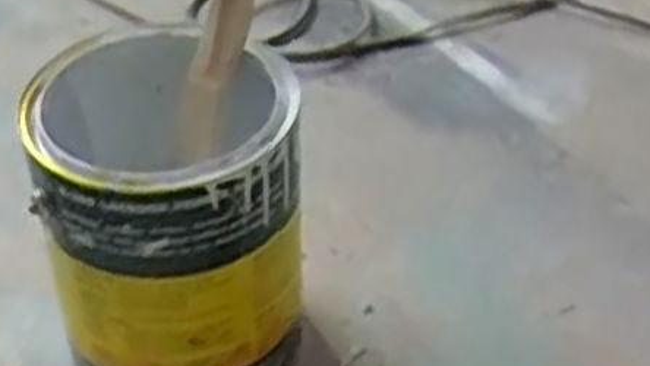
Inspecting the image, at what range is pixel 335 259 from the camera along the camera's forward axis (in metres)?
0.826

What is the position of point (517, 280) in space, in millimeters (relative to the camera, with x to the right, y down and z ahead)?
(139, 70, 805)

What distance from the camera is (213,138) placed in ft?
2.199

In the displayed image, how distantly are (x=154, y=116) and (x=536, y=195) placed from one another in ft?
1.036

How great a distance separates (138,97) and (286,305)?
0.537 ft

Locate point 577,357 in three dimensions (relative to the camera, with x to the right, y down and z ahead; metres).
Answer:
(0.172, 0.119, 0.760)

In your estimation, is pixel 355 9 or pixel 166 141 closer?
pixel 166 141

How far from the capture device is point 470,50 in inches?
39.96

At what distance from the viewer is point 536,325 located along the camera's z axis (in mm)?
778

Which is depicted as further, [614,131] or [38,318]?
[614,131]

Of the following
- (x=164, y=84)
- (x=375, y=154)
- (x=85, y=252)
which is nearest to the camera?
(x=85, y=252)

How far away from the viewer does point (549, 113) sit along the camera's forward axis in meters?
0.960

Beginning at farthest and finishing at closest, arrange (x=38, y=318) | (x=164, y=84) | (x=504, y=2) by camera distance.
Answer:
(x=504, y=2), (x=38, y=318), (x=164, y=84)

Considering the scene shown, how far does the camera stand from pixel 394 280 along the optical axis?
0.800m

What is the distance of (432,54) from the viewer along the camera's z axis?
1.015 m

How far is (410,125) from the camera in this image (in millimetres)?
953

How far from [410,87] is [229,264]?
401 mm

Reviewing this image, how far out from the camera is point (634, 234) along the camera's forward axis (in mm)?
844

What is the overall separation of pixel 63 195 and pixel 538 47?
0.564m

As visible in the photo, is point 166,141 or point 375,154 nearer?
point 166,141

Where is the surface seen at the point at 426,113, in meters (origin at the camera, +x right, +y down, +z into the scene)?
(0.089, -0.061, 0.970)

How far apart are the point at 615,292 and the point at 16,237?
1.509ft

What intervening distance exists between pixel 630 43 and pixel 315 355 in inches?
16.89
